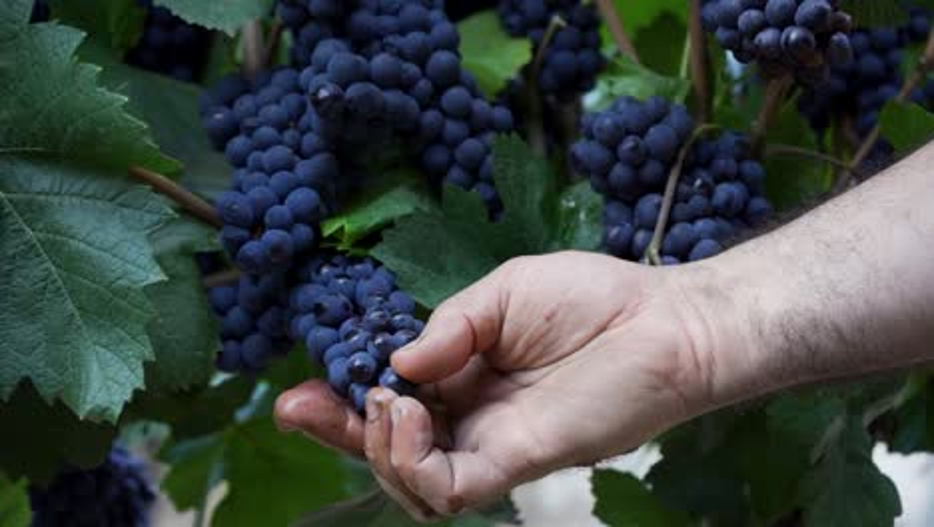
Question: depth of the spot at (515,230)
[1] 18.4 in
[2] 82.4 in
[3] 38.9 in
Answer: [3]

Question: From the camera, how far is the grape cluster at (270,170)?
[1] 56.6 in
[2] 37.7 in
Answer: [2]

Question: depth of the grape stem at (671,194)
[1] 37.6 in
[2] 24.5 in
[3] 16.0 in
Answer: [1]

